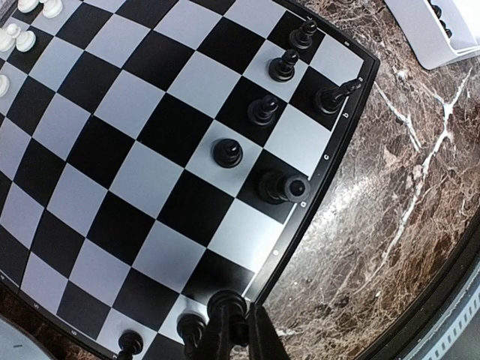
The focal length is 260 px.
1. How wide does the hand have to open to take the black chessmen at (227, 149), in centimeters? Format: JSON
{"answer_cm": 1.6}
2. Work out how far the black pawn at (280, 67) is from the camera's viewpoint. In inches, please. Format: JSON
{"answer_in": 5.3}
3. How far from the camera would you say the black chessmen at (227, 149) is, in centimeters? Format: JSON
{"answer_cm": 13.3}
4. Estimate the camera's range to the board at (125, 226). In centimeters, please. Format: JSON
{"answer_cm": 13.2}
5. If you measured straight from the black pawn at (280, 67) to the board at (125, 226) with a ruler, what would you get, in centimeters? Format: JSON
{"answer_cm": 12.4}
